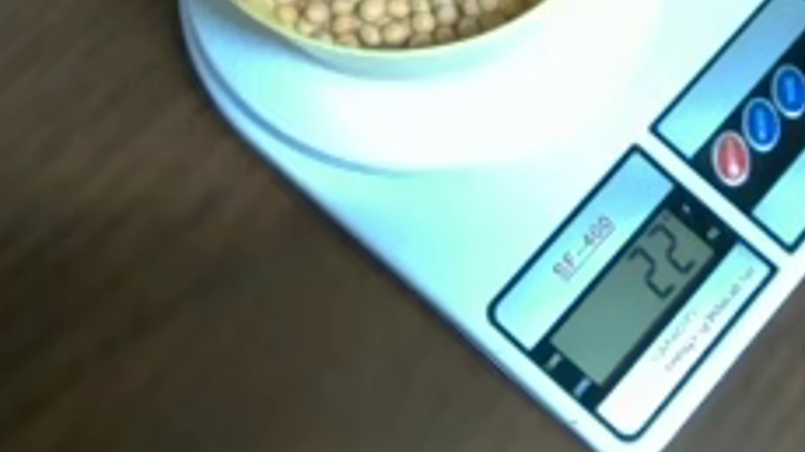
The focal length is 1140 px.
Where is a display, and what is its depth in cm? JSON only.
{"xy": [635, 296], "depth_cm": 32.2}
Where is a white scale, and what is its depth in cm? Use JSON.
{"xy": [603, 190], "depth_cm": 32.9}
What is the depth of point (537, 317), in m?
0.318
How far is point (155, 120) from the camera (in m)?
0.357
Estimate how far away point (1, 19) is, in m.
0.368
